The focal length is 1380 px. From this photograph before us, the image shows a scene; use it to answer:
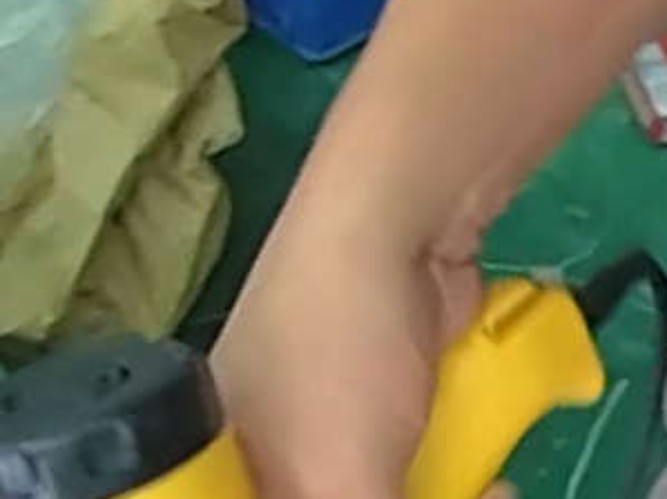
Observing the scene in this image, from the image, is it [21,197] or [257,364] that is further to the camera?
[21,197]

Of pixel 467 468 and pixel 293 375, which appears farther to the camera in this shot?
pixel 467 468

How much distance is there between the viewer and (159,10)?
1.655m

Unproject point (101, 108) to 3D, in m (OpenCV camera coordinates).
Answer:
(-0.277, -0.169, 1.685)

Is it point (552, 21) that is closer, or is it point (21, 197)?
point (552, 21)

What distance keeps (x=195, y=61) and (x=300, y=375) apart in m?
1.384

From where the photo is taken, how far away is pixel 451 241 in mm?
378

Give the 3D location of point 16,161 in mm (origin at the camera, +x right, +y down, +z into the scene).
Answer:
(-387, -107, 1722)

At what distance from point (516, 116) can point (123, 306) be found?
1368 mm

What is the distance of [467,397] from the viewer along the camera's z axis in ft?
1.285

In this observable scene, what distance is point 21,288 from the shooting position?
5.346 feet

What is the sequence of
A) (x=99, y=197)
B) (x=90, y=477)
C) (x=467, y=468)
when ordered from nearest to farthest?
(x=90, y=477) → (x=467, y=468) → (x=99, y=197)

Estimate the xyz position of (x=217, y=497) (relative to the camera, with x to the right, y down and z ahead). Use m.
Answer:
(-0.026, 0.056, 0.311)

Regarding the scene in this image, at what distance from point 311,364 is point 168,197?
1.345 m

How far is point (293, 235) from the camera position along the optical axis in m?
0.357

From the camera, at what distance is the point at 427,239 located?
366 mm

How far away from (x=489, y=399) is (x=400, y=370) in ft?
0.177

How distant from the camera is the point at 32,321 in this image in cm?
163.7

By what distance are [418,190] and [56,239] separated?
134.9cm

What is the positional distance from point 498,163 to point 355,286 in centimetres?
6.4

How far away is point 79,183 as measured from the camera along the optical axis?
169.3 centimetres

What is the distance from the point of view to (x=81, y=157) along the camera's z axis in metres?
1.690

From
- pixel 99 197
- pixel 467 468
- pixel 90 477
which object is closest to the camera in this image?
pixel 90 477
